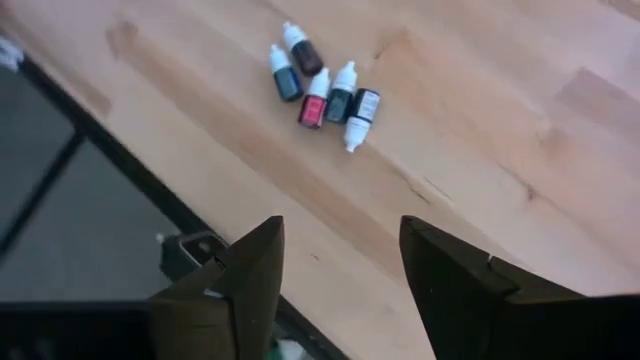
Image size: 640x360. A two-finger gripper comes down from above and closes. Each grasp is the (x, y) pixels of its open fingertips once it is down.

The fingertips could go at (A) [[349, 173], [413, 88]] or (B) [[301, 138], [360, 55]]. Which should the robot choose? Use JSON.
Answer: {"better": "B", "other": "slips"}

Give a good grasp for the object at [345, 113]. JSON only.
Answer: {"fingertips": [[299, 141], [359, 50]]}

